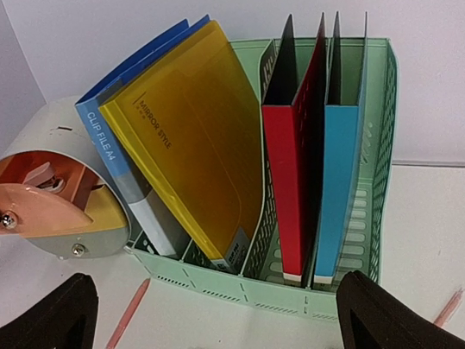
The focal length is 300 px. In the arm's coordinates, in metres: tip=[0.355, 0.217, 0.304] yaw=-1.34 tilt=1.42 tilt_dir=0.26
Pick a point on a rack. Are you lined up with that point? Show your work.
Rack: pixel (295, 301)
Spot straight below the gripper: below the picture
Offset right in the picture: about 0.040 m
Offset up in the picture: about 0.097 m
Picture right, in the arm's axes = (cos(yaw), sin(yaw)) = (cos(-1.34), sin(-1.34)) = (0.229, -0.973)
Picture up, in the arm's axes = (-sin(yaw), cos(yaw)) = (0.973, 0.229)
Move = offset right * picture right + offset up * picture up = 0.040 * (0.229, -0.973) + 0.097 * (0.973, 0.229) = (0.104, -0.017) m
New position = tip + move = (0.355, 0.217) + (0.104, -0.017) = (0.459, 0.200) m
Length of the move = sqrt(0.104^2 + (-0.017)^2) = 0.105 m
Lined up (within 0.02 m)? 0.105 >= 0.02, so no
